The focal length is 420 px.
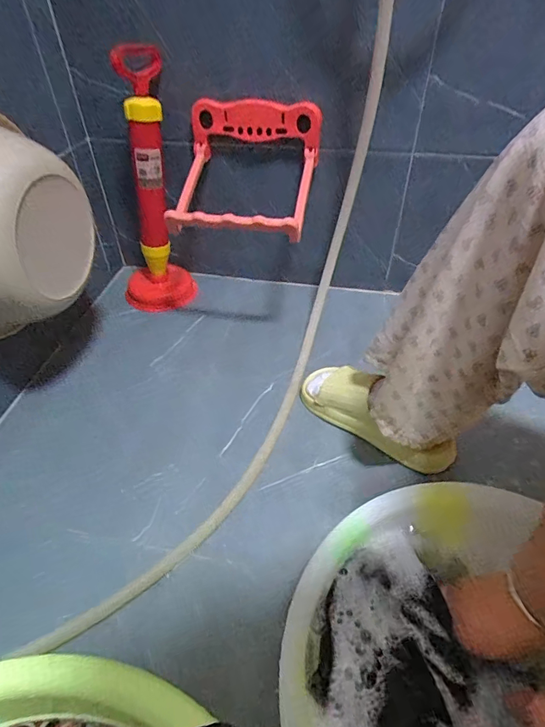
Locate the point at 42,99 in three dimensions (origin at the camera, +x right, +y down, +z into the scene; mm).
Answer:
(-400, -458, 729)

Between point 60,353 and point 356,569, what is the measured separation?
0.616 meters

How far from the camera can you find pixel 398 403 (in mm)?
496

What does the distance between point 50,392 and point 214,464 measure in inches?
12.72

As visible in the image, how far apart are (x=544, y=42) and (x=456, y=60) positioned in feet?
0.389

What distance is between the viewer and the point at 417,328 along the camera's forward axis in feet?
1.440

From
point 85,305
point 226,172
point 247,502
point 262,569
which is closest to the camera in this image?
point 262,569

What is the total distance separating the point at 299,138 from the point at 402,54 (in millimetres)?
193

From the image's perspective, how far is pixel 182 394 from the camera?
0.715m

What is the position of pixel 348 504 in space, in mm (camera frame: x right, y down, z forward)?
(103, 191, 572)

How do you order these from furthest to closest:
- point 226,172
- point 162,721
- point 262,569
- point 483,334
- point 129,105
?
point 226,172
point 129,105
point 262,569
point 483,334
point 162,721

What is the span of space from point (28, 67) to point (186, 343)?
1.690 feet

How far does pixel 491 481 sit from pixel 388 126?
571mm

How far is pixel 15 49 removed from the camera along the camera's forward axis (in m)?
0.643

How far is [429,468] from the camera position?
0.588 meters

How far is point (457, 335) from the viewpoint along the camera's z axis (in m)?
0.446

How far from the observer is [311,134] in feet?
2.332

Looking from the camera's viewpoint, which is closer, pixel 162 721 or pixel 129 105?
pixel 162 721

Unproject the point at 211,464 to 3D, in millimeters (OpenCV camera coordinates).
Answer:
(-89, 147, 613)

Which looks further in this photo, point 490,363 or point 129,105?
point 129,105

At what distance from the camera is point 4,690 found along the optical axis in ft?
0.964

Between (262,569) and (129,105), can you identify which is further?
(129,105)

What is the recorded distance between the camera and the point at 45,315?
0.602 m
